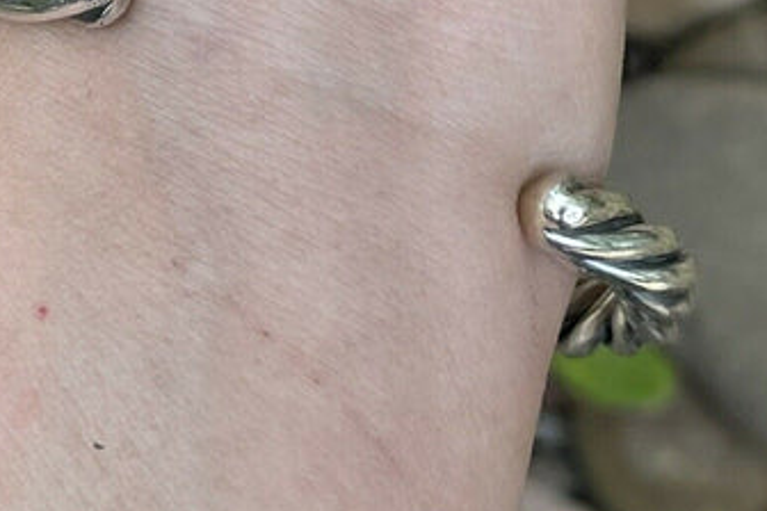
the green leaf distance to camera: 33.3 cm
